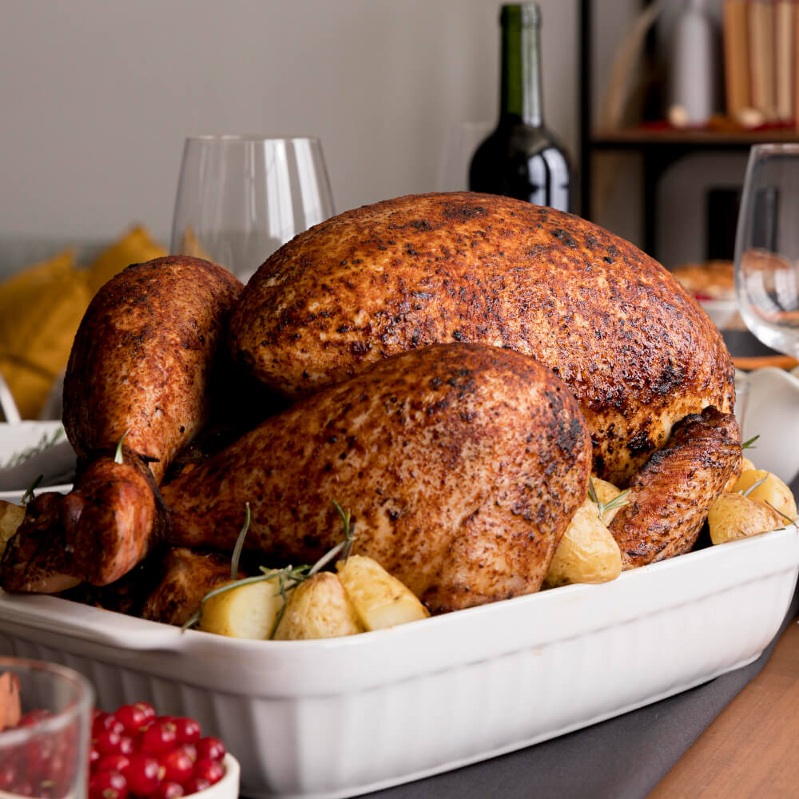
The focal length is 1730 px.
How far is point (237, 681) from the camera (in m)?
0.69
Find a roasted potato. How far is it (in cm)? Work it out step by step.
Pixel: (378, 594)
Edges: (338, 562), (415, 621)
Span in pixels = √((415 − 338)² + (621 − 562)²) = 97 px
Physical span ≈ 4.0 cm
Depth = focal length × physical span / span in pixels = 1730 × 4.0 / 97 = 71.3 cm
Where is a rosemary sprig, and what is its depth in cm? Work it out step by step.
Pixel: (283, 574)
Edges: (180, 628), (353, 535)
Span in pixels = √((353 − 180)² + (628 − 535)²) = 196 px
Physical span ≈ 8.2 cm
Depth = focal length × physical span / span in pixels = 1730 × 8.2 / 196 = 72.4 cm
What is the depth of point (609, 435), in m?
0.88
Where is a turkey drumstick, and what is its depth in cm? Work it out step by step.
Pixel: (408, 475)
Edges: (165, 498), (590, 456)
Span in pixels = √((590 − 165)² + (498 − 456)²) = 427 px
Physical span ≈ 18.5 cm
Depth = focal length × physical span / span in pixels = 1730 × 18.5 / 427 = 75.0 cm
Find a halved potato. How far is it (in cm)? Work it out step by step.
Pixel: (585, 551)
Edges: (566, 584), (595, 481)
Span in pixels = √((595 − 566)² + (584 − 481)²) = 107 px
Physical span ≈ 4.7 cm
Depth = focal length × physical span / span in pixels = 1730 × 4.7 / 107 = 76.0 cm
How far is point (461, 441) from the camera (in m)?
0.74
